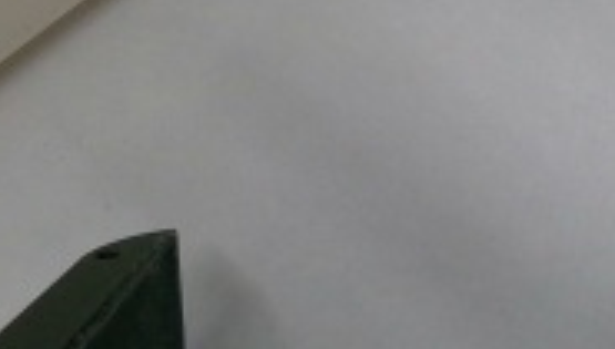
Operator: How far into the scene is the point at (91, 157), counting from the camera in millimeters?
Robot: From the lens, the point at (91, 157) is about 133 mm away.
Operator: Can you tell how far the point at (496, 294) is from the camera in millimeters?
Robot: The point at (496, 294) is at a depth of 110 mm.
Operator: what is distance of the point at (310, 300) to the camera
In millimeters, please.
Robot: The image puts the point at (310, 300) at a depth of 113 mm.
